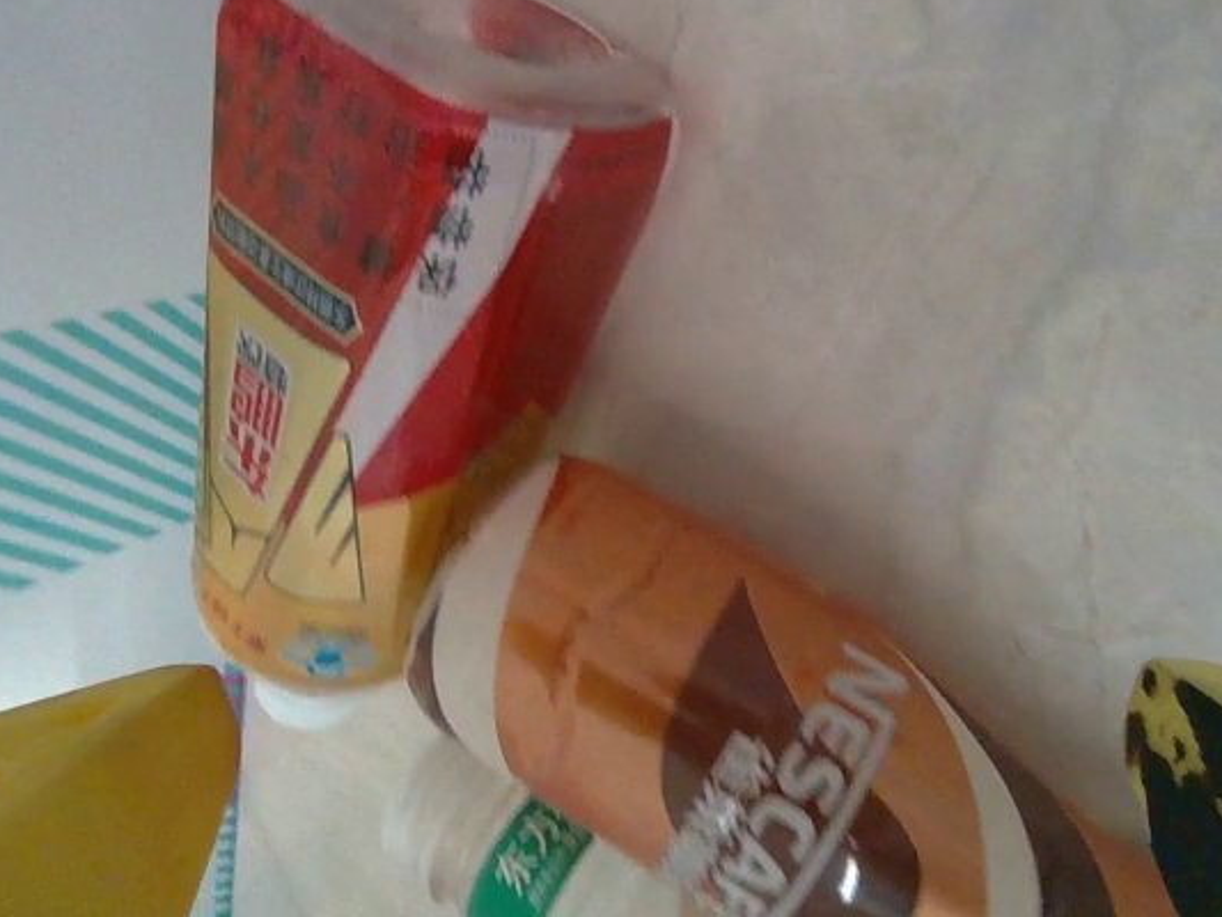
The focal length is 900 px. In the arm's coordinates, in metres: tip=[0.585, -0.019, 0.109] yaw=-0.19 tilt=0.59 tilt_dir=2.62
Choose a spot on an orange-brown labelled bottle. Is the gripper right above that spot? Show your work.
Orange-brown labelled bottle: pixel (812, 734)
Spot straight below the gripper: (934, 447)
Gap right in the picture ≈ -0.004 m
Gap up in the picture ≈ -0.034 m
Picture right, in the arm's axes = (cos(yaw), sin(yaw)) = (cos(-0.19), sin(-0.19)) = (0.982, -0.189)
Picture up, in the arm's axes = (-sin(yaw), cos(yaw)) = (0.189, 0.982)
Move = gap right × picture right + gap up × picture up = -0.004 × (0.982, -0.189) + (-0.034) × (0.189, 0.982) = (-0.010, -0.033) m
New position = tip + move = (0.585, -0.019) + (-0.010, -0.033) = (0.575, -0.052) m
Distance to move = √((-0.010)² + (-0.033)²) = 0.034 m
Lined up (within 0.02 m)? 0.034 ≥ 0.02, so no
